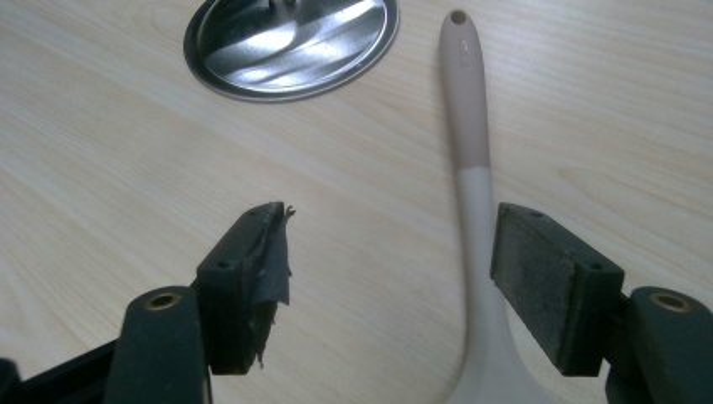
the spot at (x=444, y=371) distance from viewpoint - 14.4 centimetres
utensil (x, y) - (x=470, y=167)
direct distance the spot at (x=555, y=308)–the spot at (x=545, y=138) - 14.2 centimetres
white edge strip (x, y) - not in view
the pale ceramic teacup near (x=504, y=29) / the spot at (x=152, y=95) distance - no pale ceramic teacup in view
